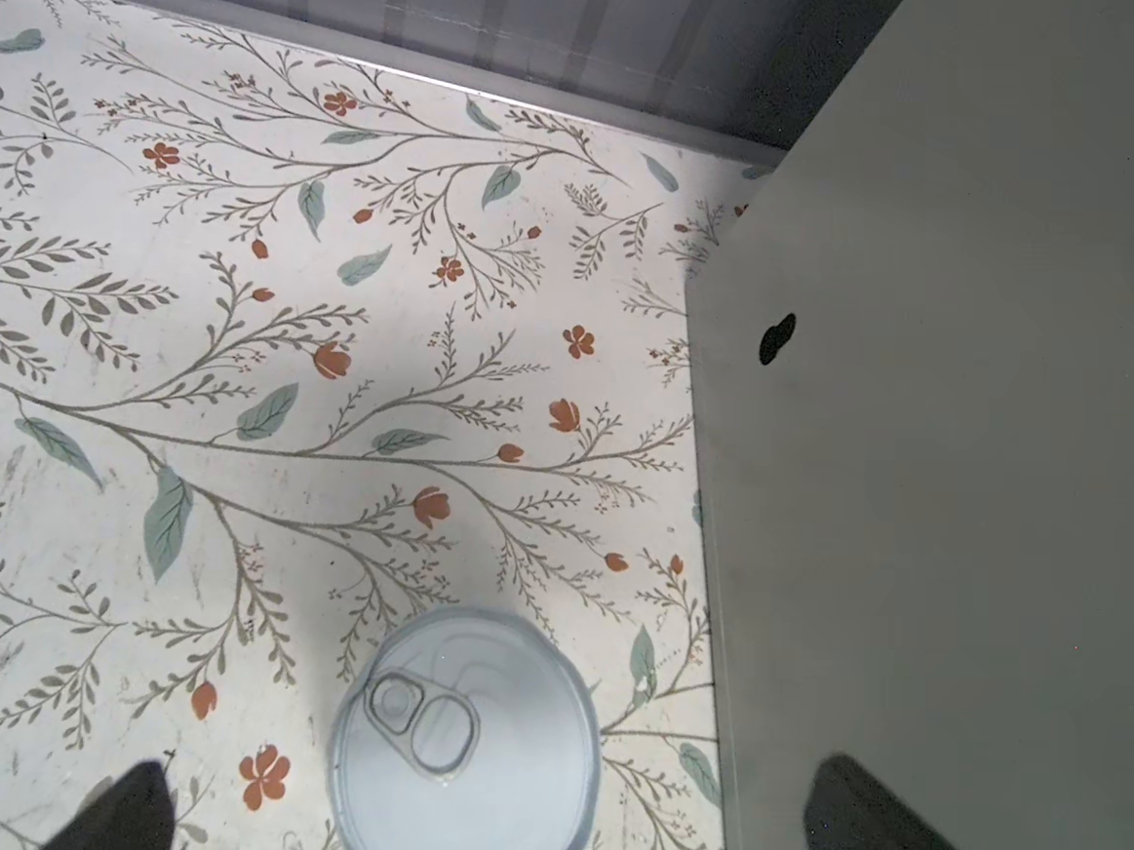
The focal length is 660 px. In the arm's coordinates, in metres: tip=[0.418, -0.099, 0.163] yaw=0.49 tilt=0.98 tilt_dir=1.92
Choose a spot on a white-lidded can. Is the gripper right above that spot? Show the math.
White-lidded can: pixel (466, 731)
Where the gripper would land: (412, 804)
Gap right in the picture ≈ 0.014 m
Gap up in the picture ≈ 0.016 m
Picture right, in the arm's axes = (cos(yaw), sin(yaw)) = (cos(0.49), sin(0.49)) = (0.882, 0.471)
Picture up, in the arm's axes = (-sin(yaw), cos(yaw)) = (-0.471, 0.882)
Move = gap right · picture right + gap up · picture up = 0.014 · (0.882, 0.471) + 0.016 · (-0.471, 0.882) = (0.005, 0.021) m
New position = tip + move = (0.418, -0.099) + (0.005, 0.021) = (0.423, -0.078) m
Distance to move = √(0.005² + 0.021²) = 0.022 m
Lined up (within 0.02 m)? 0.022 ≥ 0.02, so no
